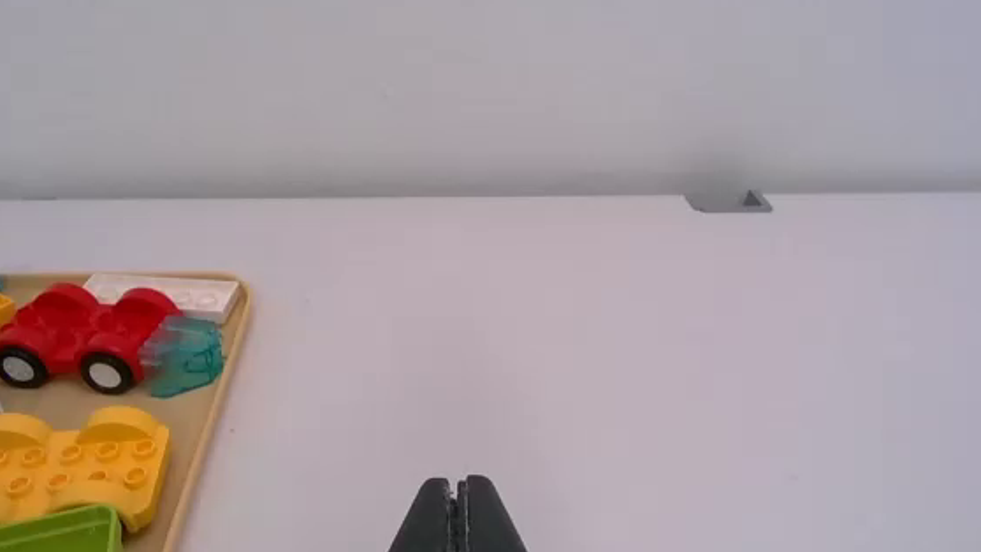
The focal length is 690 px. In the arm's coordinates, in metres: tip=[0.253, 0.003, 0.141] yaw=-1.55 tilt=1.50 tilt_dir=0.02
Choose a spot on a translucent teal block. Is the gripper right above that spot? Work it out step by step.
Translucent teal block: at (183, 355)
Going straight down, the gripper lands: below the image
Offset right in the image ≈ -0.140 m
Offset up in the image ≈ 0.224 m
Image right, in the arm's axes = (cos(yaw), sin(yaw)) = (cos(-1.55), sin(-1.55)) = (0.021, -1.000)
Image up, in the arm's axes = (-sin(yaw), cos(yaw)) = (1.000, 0.021)
Move = offset right × image right + offset up × image up = -0.140 × (0.021, -1.000) + 0.224 × (1.000, 0.021) = (0.221, 0.145) m
New position = tip + move = (0.253, 0.003) + (0.221, 0.145) = (0.474, 0.148) m
Distance to move = √(0.221² + 0.145²) = 0.264 m
Lined up (within 0.02 m)? 0.264 ≥ 0.02, so no
